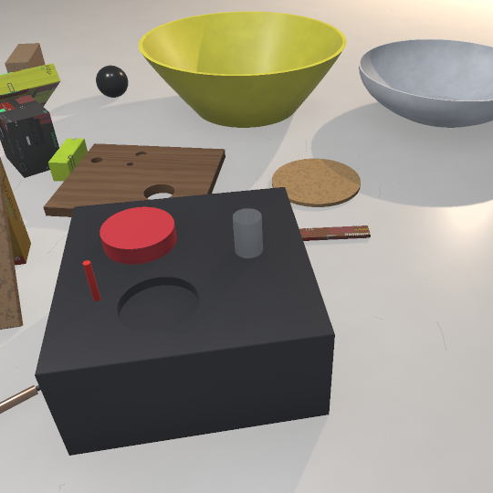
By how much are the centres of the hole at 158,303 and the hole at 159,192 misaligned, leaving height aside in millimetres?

236

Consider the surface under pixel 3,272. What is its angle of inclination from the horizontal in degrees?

53

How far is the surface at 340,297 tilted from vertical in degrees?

90

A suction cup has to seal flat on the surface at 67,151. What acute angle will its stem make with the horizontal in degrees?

89

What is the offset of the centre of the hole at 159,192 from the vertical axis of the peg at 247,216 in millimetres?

205

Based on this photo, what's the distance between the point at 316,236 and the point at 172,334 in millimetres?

223

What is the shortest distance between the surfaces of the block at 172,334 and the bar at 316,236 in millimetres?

29

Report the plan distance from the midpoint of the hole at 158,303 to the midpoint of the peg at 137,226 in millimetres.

66

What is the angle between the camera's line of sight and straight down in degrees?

53

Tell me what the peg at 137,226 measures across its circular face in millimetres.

49

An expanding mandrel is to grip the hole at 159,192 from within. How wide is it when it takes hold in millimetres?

31

